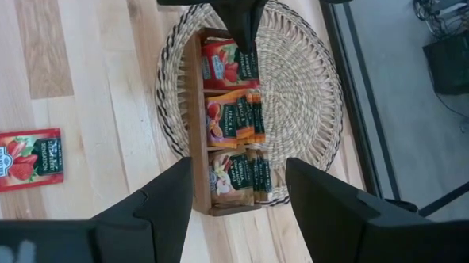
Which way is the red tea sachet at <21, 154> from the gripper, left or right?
left
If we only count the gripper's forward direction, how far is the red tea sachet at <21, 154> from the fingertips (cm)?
16.1
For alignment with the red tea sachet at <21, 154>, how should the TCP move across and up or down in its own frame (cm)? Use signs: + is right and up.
(-23.1, -8.1)
